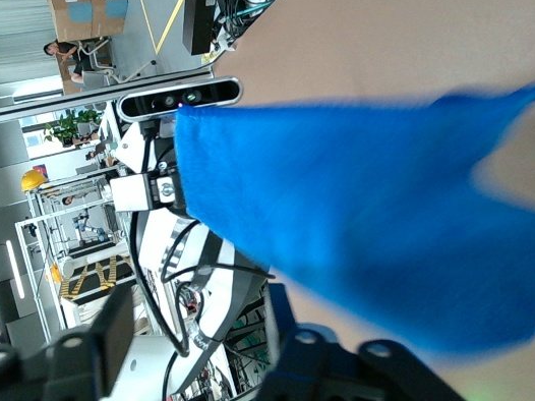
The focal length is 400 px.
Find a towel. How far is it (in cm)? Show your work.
Location: (356, 197)
Edges: (360, 101), (374, 323)
Span in the image = sqrt((374 - 360)^2 + (323 - 101)^2) = 222 px
True span: about 8.7 cm
Depth = focal length * true span / span in the image = 400 * 8.7 / 222 = 15.7 cm
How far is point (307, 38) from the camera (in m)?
0.94
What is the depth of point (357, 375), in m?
0.10
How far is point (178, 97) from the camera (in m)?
0.30
